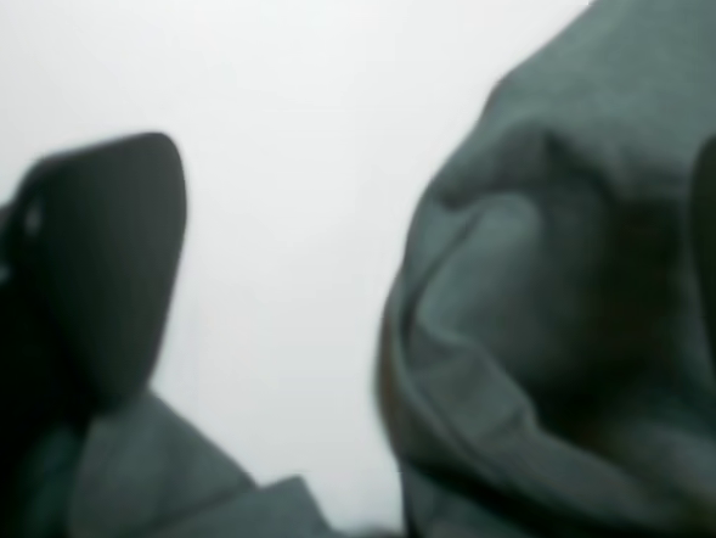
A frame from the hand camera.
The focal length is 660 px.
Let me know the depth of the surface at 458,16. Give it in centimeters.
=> 13.4 cm
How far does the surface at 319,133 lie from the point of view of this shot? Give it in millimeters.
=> 130 mm
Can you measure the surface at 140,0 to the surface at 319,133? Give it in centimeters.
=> 3.8 cm
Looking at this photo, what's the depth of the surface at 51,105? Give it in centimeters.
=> 11.5 cm
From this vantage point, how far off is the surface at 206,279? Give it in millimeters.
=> 129 mm
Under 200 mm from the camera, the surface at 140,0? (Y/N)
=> Y
